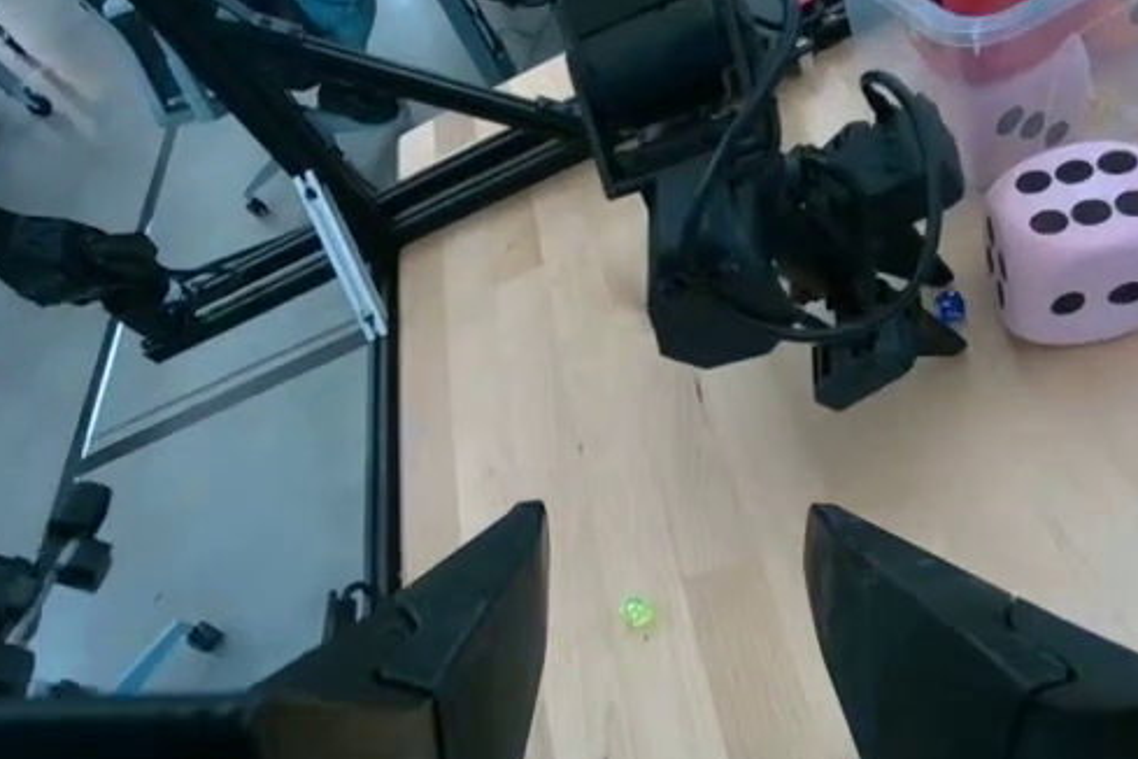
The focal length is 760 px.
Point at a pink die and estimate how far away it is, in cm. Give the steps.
Position in the image: (1087, 222)
Opposite edges: (1066, 147), (1113, 337)
Size in the image = sqrt((1113 - 1066)^2 + (337 - 147)^2) = 196 px
Real size ≈ 10.3 cm
Depth = focal length * real size / size in the image = 760 * 10.3 / 196 = 39.9 cm
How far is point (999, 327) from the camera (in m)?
0.441
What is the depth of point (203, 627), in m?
1.670
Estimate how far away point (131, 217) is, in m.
2.976
